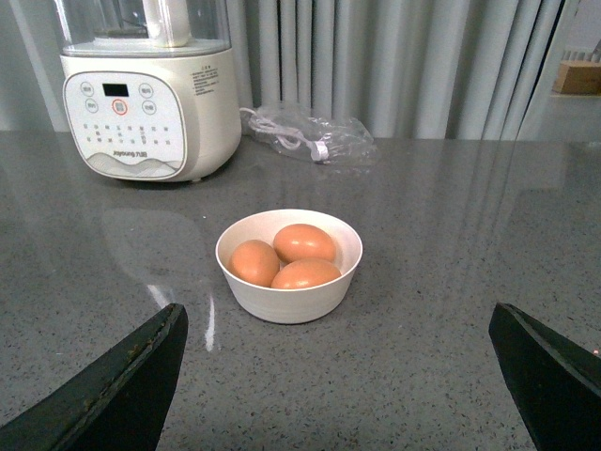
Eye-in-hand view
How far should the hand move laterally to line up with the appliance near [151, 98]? left by 18.3 centimeters
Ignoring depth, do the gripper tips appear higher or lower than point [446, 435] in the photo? higher
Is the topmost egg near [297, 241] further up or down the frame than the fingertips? up
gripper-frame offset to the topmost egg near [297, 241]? left by 1.2 centimeters, down by 10.3 centimeters, forward by 20.3 centimeters
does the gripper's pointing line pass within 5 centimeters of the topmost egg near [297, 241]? no
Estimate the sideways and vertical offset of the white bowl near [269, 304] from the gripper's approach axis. left by 3.1 centimeters, down by 11.4 centimeters
